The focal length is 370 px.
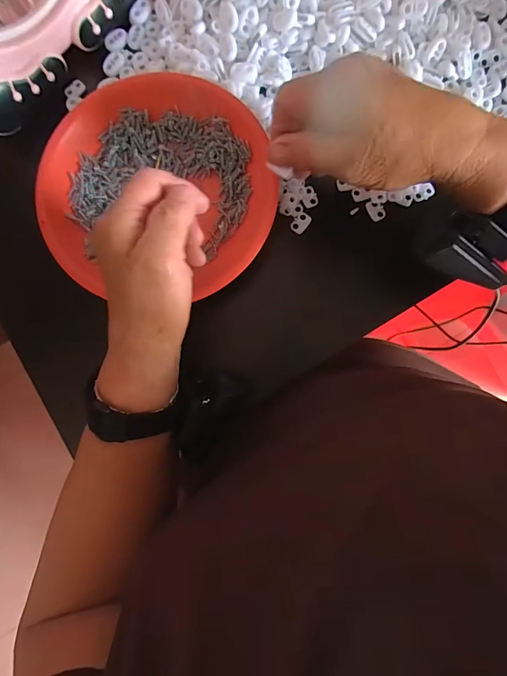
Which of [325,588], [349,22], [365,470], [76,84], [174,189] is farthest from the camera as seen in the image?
[76,84]

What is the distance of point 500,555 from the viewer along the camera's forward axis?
0.226 metres

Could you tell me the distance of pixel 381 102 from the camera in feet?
0.667

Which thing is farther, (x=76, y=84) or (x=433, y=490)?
(x=76, y=84)

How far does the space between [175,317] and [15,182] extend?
292 mm

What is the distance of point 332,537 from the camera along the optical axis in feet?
0.860

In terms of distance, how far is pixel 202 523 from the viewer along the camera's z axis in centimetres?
23.8

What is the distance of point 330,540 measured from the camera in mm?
262

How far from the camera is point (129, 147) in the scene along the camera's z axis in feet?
1.057

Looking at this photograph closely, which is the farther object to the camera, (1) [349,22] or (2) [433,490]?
(1) [349,22]

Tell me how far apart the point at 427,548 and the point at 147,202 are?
28.7 centimetres

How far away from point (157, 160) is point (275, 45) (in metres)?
0.141

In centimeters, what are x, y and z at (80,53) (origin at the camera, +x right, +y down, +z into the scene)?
(-15.6, -25.6, 33.2)

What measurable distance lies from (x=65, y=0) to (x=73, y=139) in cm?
11.2

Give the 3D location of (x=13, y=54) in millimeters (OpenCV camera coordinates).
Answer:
(-193, -228, 297)

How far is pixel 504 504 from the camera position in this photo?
23.3 centimetres

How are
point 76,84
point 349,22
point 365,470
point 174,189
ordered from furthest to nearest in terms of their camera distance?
point 76,84, point 349,22, point 365,470, point 174,189

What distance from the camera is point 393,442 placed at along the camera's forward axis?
277 mm

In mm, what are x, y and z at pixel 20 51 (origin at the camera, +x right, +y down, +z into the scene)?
(-189, -233, 299)

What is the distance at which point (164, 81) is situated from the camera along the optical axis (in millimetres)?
311

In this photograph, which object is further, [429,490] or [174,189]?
[429,490]

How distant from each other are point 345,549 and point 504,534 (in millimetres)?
100

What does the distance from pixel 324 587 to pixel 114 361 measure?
0.676ft
